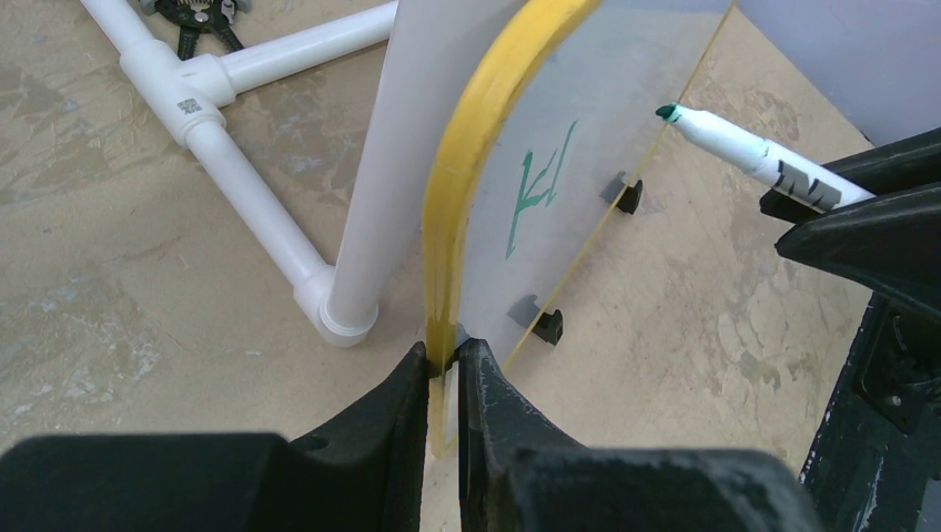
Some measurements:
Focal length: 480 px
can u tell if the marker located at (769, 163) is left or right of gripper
Right.
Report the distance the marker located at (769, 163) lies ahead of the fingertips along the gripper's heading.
0.017 metres.
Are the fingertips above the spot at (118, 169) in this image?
No.
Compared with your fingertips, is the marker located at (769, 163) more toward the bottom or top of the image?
Top.
